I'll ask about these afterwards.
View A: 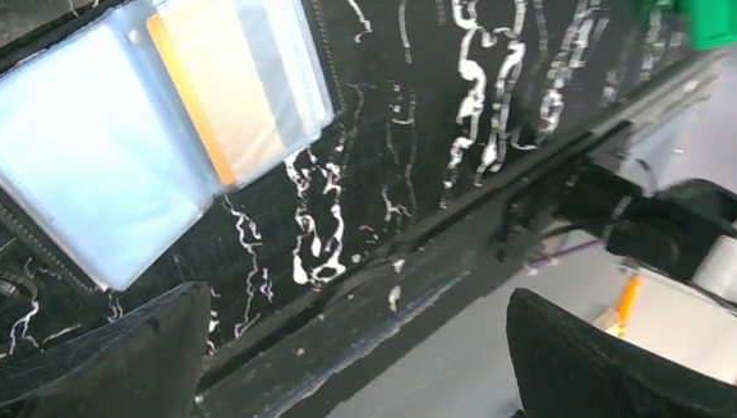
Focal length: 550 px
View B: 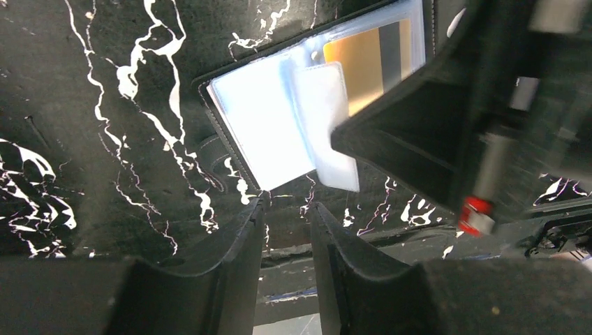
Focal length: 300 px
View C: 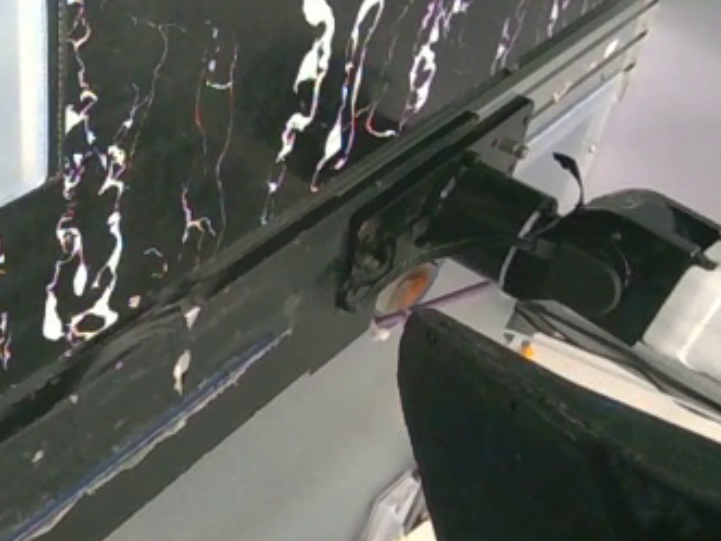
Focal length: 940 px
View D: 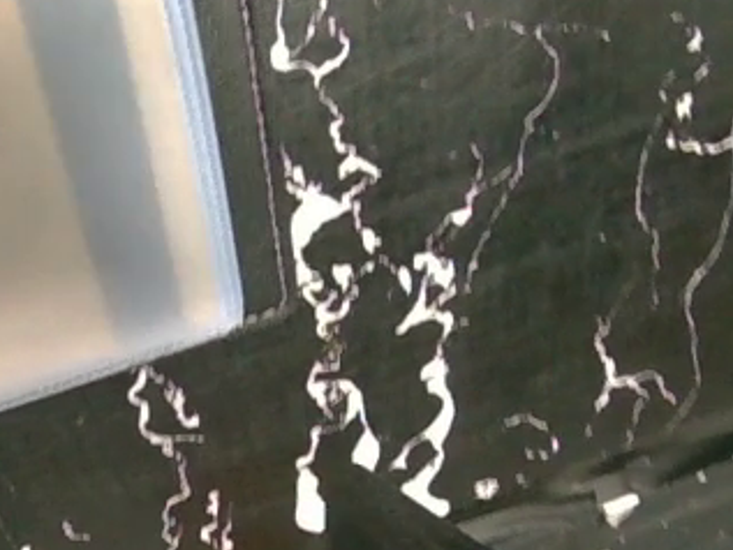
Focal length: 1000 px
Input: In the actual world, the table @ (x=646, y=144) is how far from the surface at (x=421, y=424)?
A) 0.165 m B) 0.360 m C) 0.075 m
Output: C
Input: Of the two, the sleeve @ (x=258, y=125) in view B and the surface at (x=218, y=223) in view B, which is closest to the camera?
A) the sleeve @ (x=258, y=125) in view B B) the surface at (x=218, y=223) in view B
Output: A
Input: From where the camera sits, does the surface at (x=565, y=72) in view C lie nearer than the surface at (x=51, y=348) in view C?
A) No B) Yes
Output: A
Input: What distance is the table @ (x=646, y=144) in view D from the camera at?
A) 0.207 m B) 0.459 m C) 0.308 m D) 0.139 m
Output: A
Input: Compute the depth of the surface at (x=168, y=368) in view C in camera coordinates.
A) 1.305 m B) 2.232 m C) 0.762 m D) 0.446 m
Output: D
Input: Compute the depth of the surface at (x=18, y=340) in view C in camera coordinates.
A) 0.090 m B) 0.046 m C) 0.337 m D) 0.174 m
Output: C
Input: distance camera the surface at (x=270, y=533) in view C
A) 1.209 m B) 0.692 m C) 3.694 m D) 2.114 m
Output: B
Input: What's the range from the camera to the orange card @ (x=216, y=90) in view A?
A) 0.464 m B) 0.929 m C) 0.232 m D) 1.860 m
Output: C
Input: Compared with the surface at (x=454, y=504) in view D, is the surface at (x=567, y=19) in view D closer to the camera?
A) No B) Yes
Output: B
